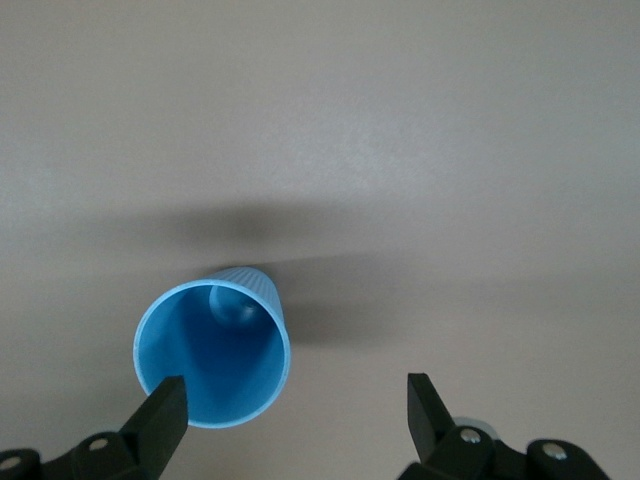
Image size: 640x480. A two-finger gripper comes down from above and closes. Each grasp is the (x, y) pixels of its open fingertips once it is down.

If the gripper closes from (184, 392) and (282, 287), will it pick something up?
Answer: Yes

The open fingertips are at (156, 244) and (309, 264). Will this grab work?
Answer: No

